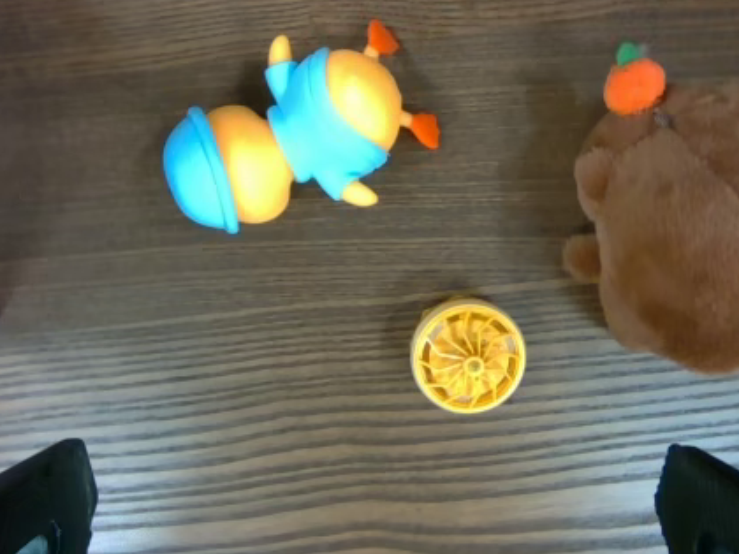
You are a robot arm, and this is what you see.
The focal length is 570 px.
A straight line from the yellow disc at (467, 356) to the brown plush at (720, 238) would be 109 millimetres long.
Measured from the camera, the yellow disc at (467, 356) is 251 millimetres away.
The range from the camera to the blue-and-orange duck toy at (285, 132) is 231 millimetres.
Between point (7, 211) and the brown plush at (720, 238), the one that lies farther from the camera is point (7, 211).
